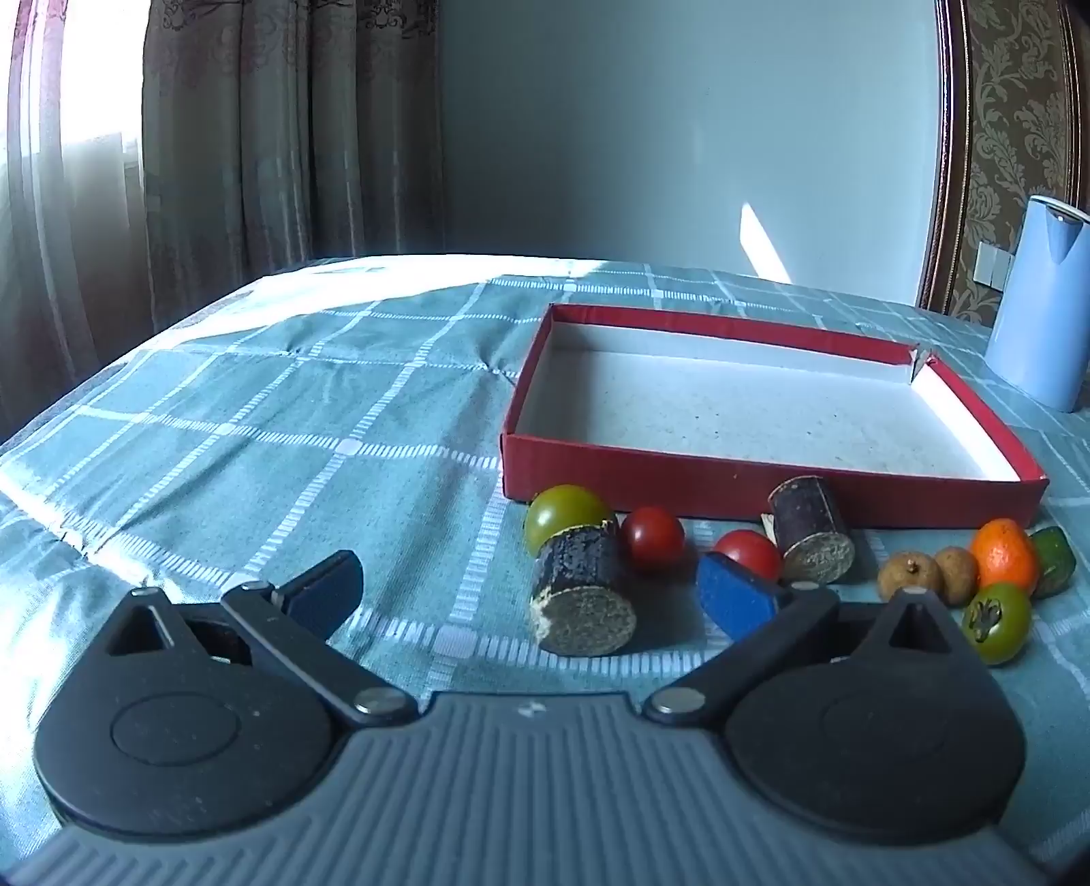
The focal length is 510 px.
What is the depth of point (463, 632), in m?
0.16
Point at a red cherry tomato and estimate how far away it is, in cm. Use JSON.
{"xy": [743, 546], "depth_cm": 16.8}
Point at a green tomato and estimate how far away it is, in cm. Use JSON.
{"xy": [558, 509], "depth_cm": 17.5}
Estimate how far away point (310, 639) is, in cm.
7.5
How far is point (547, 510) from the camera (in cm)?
17.7
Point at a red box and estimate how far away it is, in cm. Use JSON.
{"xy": [682, 414], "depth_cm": 28.7}
